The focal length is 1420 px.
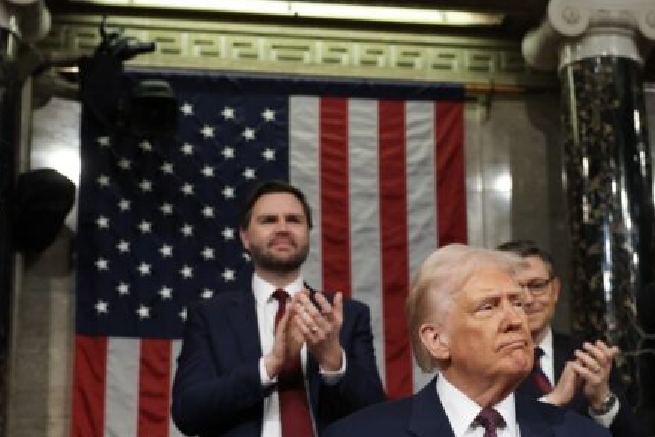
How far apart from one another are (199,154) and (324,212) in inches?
31.6

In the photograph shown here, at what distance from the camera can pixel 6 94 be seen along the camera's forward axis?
726cm

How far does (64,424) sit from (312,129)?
2.21 m

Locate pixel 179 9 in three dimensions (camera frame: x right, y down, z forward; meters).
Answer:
(-0.88, -1.25, 8.54)

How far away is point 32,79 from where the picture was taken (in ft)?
27.0

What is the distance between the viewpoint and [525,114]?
28.7 feet

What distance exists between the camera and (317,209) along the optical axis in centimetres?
823

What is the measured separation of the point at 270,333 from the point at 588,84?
365 cm

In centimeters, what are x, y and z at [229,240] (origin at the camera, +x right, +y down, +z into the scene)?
(-56, 13, 811)

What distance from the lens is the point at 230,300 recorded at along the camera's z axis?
4764 millimetres

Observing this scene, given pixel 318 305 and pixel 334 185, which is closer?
pixel 318 305

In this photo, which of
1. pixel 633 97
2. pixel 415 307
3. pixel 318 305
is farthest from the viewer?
pixel 633 97

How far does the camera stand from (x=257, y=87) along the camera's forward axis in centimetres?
839

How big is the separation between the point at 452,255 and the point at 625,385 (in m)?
4.29

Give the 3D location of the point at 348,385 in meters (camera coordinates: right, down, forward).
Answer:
(0.07, 0.52, 4.42)

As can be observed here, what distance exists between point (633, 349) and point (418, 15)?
102 inches

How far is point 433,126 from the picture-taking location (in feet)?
27.9

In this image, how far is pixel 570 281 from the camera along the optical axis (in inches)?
306

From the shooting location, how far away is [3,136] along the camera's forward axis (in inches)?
284

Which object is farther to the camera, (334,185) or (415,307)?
(334,185)

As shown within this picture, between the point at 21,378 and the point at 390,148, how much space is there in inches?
97.9

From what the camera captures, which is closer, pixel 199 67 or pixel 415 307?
pixel 415 307

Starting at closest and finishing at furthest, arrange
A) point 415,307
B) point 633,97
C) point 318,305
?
point 415,307, point 318,305, point 633,97
